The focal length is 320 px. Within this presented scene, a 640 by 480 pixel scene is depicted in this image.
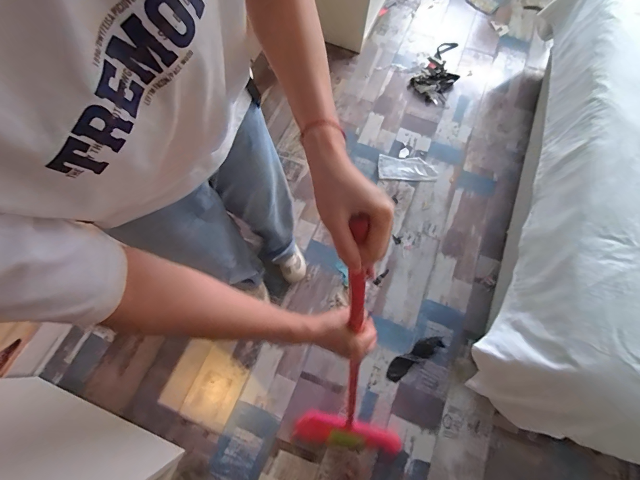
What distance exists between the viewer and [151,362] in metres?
1.13

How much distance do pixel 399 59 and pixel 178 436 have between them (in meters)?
1.96

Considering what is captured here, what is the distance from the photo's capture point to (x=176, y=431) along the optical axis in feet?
3.48

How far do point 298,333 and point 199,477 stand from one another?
3.031 feet

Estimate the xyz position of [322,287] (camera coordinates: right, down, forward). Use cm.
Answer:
(1.0, 18.4, 124.9)

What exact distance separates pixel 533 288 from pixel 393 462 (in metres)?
0.69

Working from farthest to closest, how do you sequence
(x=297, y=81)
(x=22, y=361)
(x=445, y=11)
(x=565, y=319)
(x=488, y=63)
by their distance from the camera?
(x=445, y=11) → (x=488, y=63) → (x=22, y=361) → (x=565, y=319) → (x=297, y=81)

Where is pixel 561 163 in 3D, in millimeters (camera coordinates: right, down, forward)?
(751, -238, 989)

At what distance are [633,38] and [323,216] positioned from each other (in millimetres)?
1391

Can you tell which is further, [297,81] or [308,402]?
[308,402]

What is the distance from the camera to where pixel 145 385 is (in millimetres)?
1104

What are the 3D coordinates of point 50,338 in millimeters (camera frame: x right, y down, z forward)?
(-939, 342, 1112)

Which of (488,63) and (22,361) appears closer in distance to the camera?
(22,361)

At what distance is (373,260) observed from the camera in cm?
31.5

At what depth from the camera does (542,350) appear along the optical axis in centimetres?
74.0

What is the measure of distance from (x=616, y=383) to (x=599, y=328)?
0.11 meters

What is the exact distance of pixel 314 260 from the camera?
1.30 m

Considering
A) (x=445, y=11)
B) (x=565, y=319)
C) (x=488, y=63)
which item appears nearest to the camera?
(x=565, y=319)

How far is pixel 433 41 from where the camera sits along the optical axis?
1.75 metres

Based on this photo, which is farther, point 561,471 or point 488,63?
point 488,63

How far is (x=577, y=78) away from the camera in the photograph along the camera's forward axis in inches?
42.69

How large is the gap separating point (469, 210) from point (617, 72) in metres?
0.61

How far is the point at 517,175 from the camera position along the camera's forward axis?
1368 millimetres
